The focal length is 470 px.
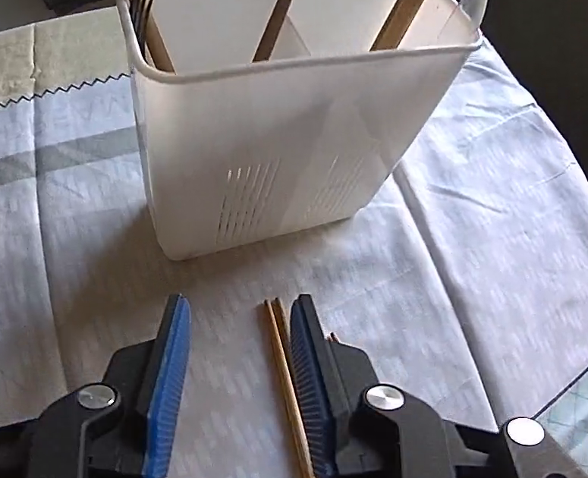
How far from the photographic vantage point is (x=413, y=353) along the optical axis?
0.908 ft

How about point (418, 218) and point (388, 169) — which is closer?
point (388, 169)

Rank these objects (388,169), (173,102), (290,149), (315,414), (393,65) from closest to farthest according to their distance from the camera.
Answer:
(315,414), (173,102), (393,65), (290,149), (388,169)

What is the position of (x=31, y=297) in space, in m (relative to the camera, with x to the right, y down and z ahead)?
(-0.149, 0.036, 0.237)

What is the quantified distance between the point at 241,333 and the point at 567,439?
0.244m

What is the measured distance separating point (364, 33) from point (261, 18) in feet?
0.184

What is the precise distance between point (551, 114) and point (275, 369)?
863mm

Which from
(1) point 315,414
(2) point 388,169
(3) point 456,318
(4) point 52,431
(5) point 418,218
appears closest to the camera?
(4) point 52,431

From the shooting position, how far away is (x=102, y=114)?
0.300 meters

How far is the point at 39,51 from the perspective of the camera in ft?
1.028

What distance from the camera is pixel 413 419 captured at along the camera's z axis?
77 millimetres

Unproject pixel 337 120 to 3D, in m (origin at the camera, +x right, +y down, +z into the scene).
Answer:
(0.018, -0.047, 0.183)

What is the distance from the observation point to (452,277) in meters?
0.304

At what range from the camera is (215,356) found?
25.0 cm

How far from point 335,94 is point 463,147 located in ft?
0.760

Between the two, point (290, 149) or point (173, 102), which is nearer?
point (173, 102)

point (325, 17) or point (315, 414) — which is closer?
point (315, 414)

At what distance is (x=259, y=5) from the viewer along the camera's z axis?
0.182 metres

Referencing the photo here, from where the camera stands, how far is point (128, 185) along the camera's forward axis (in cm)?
28.2

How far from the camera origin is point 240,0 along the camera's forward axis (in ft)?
0.579

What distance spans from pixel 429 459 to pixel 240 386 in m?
0.190

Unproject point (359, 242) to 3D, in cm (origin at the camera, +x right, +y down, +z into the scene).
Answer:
(4.2, 0.2, 30.0)

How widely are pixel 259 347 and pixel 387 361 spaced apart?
7.8 centimetres
